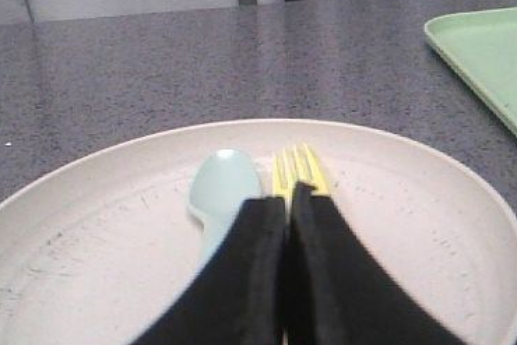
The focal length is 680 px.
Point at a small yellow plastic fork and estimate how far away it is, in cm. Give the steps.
Pixel: (299, 168)
Edges: (272, 181), (322, 167)
Span in pixels = √((322 − 272)² + (181 − 167)²) = 52 px
True span ≈ 2.4 cm
Depth = focal length × true span ÷ span in pixels = 680 × 2.4 ÷ 52 = 31.4 cm
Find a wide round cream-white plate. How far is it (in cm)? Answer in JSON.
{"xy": [453, 213], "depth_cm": 27.0}
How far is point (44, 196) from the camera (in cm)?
28.6
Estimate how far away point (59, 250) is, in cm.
27.6
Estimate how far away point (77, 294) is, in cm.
25.7
